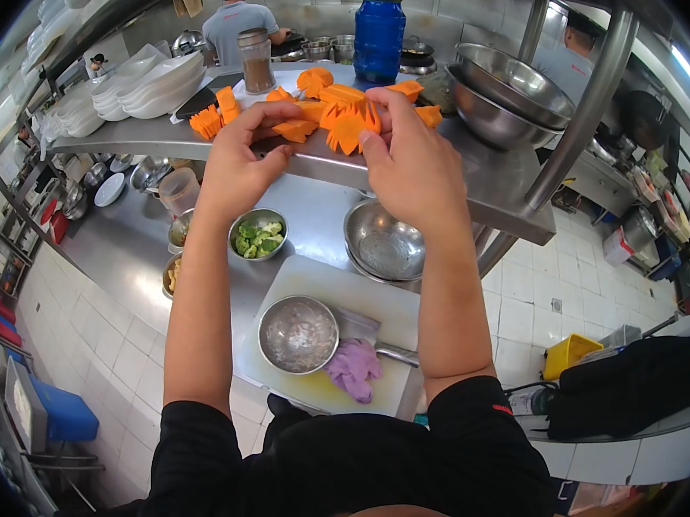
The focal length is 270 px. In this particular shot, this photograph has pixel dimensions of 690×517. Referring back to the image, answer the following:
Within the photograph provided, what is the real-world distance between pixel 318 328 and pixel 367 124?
490mm

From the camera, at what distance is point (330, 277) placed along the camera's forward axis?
2.159 ft

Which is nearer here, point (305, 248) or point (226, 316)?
point (226, 316)

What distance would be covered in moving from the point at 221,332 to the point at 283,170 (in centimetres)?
18.4

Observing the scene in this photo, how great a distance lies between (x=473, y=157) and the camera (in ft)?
0.864

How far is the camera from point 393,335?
57.5 cm

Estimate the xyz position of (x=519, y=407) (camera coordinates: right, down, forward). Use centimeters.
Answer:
(84.3, 72.1, 91.8)

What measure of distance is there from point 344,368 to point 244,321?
284mm

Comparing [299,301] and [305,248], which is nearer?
[299,301]

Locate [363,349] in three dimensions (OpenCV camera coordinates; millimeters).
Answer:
(40, 196, 548)

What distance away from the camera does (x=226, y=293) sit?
0.274 m

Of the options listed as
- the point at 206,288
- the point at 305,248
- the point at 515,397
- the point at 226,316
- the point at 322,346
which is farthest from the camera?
the point at 515,397

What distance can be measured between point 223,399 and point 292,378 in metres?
0.290

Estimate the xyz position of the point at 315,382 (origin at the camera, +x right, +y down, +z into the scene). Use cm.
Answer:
(-6.5, 27.6, 54.0)

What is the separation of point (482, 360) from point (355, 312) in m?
0.386

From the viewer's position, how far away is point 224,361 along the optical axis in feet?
0.891

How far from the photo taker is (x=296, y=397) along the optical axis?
543 mm

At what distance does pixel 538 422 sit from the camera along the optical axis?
83.7cm

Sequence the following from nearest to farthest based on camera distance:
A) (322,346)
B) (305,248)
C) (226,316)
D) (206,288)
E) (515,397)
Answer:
(206,288) < (226,316) < (322,346) < (305,248) < (515,397)

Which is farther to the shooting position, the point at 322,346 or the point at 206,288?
the point at 322,346

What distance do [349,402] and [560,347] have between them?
1.462m

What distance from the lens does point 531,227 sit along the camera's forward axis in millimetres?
230

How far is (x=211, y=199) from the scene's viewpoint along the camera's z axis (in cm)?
21.6
